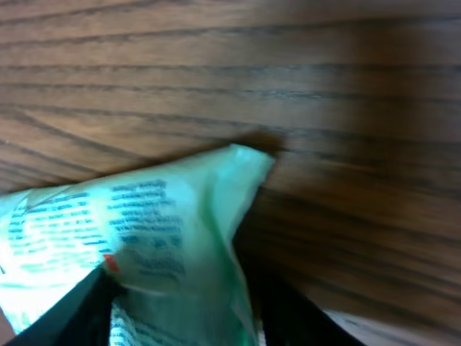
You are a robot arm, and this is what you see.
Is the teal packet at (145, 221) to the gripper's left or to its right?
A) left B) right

A) left

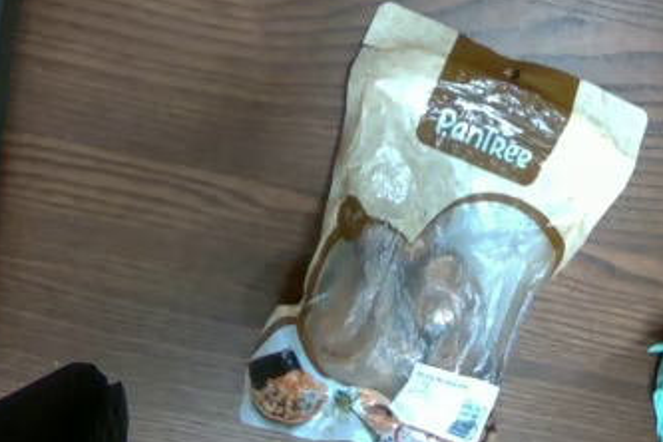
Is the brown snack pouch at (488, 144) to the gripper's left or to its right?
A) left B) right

B) right

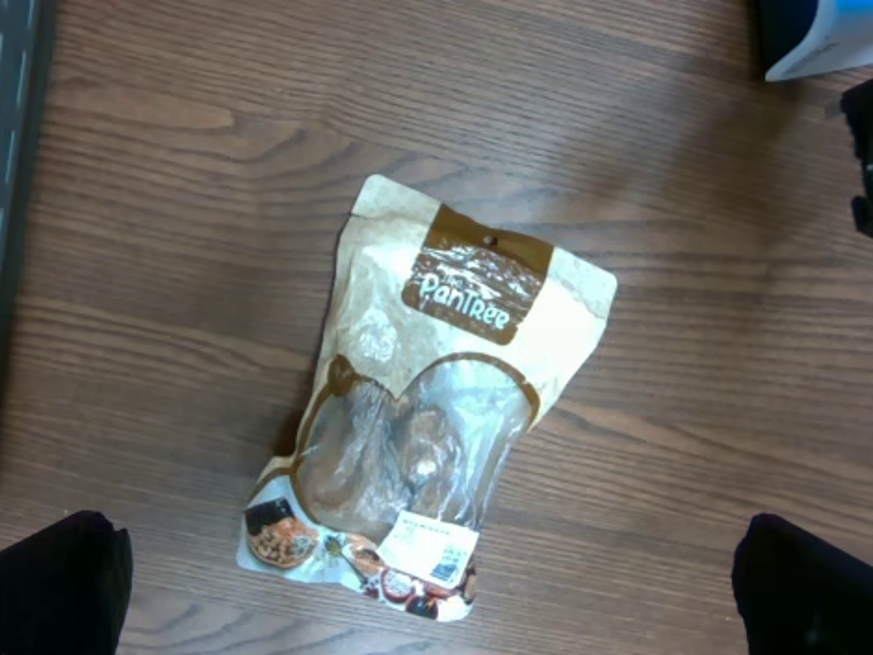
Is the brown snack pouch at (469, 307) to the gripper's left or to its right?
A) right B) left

A) right

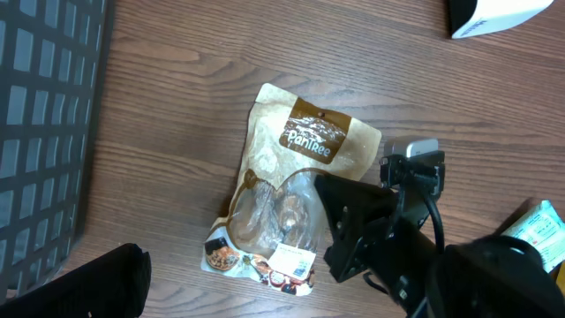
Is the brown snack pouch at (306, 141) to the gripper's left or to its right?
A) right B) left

A) right

